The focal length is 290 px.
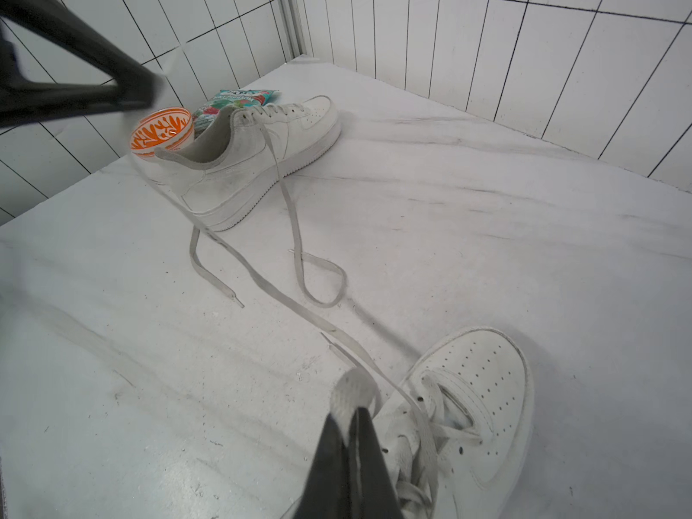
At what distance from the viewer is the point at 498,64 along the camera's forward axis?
427 mm

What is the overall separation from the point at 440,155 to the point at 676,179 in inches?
10.90

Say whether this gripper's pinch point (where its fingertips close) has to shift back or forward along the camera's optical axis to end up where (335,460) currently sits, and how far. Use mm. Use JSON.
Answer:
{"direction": "back", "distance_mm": 24}

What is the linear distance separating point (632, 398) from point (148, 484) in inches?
16.17

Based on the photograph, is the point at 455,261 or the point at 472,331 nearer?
the point at 472,331

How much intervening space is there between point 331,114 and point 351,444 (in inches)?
18.09

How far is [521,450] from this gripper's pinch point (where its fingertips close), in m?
0.173

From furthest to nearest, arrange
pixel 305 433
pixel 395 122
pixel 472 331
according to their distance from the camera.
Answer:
pixel 395 122
pixel 305 433
pixel 472 331

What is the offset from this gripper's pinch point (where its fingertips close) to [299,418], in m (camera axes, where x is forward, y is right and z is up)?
(0.167, -0.043, -0.083)

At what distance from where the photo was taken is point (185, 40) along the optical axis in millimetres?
587

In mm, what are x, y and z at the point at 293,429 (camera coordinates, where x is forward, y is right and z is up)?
(258, -47, -141)

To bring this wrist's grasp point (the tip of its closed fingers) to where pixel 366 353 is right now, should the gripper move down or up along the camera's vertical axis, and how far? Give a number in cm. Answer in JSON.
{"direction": "down", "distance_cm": 3.6}

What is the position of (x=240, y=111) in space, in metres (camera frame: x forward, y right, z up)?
(0.365, -0.133, 0.174)

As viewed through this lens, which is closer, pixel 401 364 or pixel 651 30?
pixel 401 364

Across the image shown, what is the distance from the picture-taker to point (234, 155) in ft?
1.193

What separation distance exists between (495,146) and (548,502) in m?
0.389

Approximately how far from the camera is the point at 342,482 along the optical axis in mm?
66

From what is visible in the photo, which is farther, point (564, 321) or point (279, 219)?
point (279, 219)

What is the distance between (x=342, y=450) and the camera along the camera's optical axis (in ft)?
0.247

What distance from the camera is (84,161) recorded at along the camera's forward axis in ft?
1.873

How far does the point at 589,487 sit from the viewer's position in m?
0.208

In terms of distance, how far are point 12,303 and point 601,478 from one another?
2.204 feet

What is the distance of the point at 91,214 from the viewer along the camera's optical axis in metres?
0.480

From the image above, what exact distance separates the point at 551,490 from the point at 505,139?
0.399 meters

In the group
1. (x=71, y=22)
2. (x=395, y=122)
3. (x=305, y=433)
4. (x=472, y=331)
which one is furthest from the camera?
(x=395, y=122)

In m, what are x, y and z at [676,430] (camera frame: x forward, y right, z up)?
(0.219, 0.251, -0.121)

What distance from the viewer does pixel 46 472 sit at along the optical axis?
269mm
